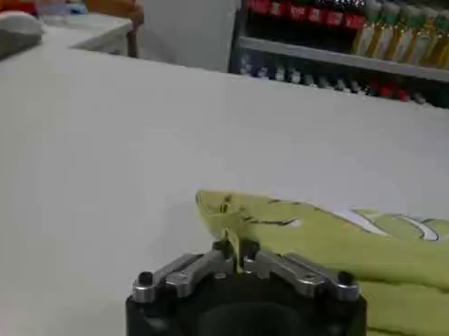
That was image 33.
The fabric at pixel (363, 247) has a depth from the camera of 23.9 centimetres.
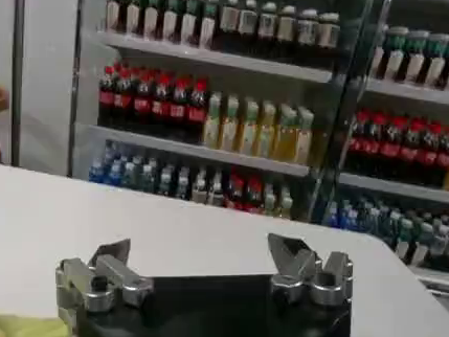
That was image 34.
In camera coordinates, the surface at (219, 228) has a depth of 56.6 centimetres.
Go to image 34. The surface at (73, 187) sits 60.3 centimetres from the camera.
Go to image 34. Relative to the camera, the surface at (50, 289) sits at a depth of 35.0 centimetres.
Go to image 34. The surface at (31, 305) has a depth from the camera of 32.2 centimetres.
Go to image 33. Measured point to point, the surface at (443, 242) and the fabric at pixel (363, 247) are 8.1 centimetres apart.
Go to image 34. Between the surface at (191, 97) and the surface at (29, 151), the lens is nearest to the surface at (191, 97).
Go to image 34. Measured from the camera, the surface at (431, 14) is 144.5 centimetres away.
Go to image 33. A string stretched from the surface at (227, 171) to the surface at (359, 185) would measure 14.5 centimetres.
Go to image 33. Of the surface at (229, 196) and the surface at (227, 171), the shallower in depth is the surface at (229, 196).
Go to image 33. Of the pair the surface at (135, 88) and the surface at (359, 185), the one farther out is the surface at (135, 88).
